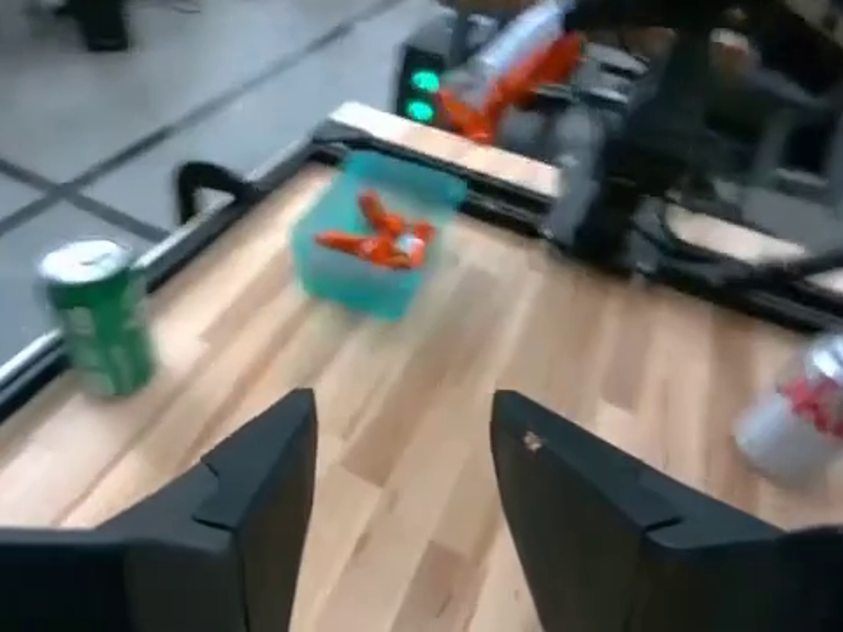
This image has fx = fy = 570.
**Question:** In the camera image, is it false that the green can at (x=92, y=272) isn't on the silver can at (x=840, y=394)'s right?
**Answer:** No.

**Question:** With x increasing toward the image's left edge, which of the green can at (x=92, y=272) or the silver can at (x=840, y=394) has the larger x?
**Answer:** The green can.

